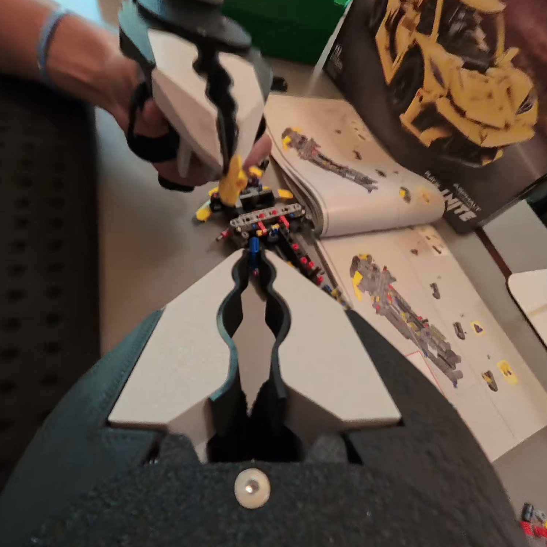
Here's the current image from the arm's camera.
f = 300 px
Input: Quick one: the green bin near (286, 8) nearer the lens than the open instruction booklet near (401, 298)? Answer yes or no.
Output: no
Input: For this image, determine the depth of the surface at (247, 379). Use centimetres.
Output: 24.2
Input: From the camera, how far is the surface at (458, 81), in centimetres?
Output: 39.5
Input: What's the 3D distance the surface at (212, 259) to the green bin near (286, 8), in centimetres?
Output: 42.7
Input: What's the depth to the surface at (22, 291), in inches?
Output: 7.9
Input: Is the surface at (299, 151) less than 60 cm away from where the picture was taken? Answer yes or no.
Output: yes
